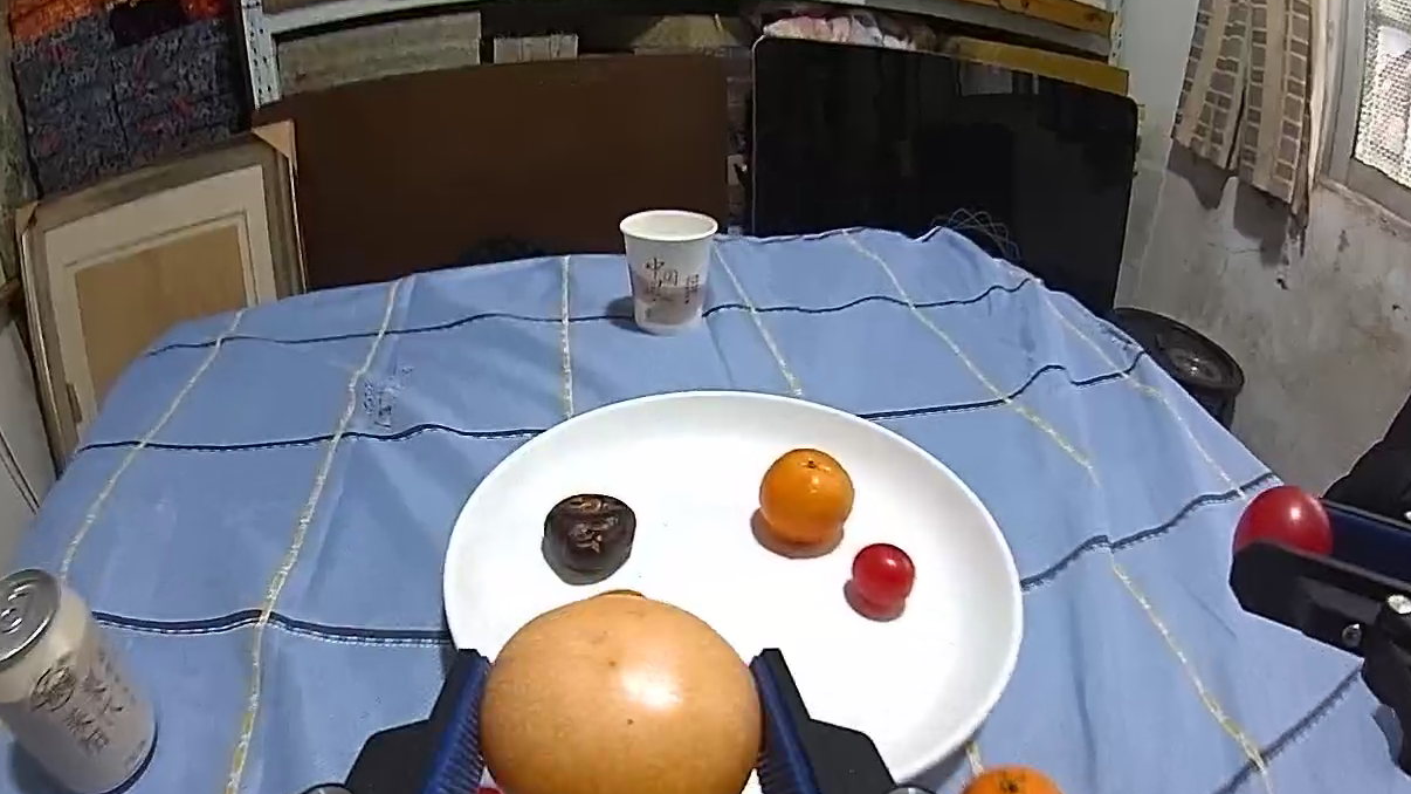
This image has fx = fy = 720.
> To bring the camera into contact with one of the pale orange round fruit near (x=805, y=499) or the paper cup near (x=669, y=246), which needs more travel?
The paper cup.
> A robot reported the smooth pale-orange fruit near (x=624, y=721) as the less distant object compared with the pale orange round fruit near (x=805, y=499). Was that report accurate?
Yes.
> Counting pixel rows from the top of the image, which of the pale orange round fruit near (x=805, y=499) or the paper cup near (x=669, y=246) has the lower row index?
The paper cup.
